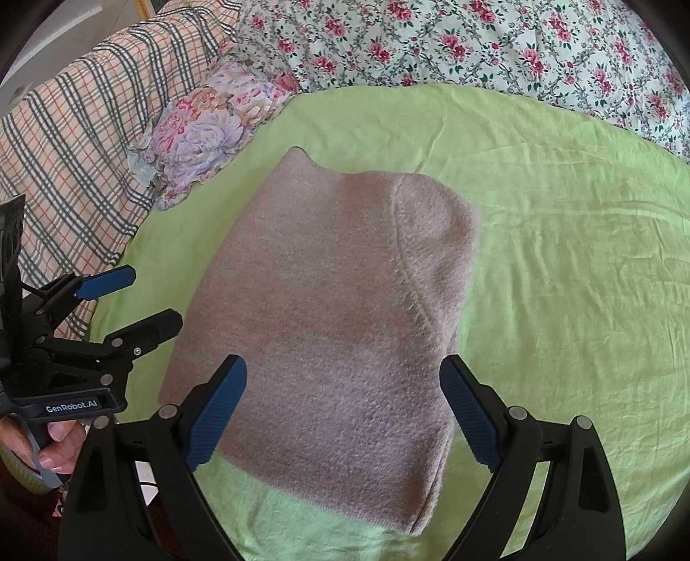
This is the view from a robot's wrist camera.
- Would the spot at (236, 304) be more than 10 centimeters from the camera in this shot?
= Yep
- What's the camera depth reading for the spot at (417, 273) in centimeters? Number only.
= 16.7
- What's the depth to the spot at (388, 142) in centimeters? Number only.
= 34.8
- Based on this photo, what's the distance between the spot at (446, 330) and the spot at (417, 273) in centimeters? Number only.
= 4.1
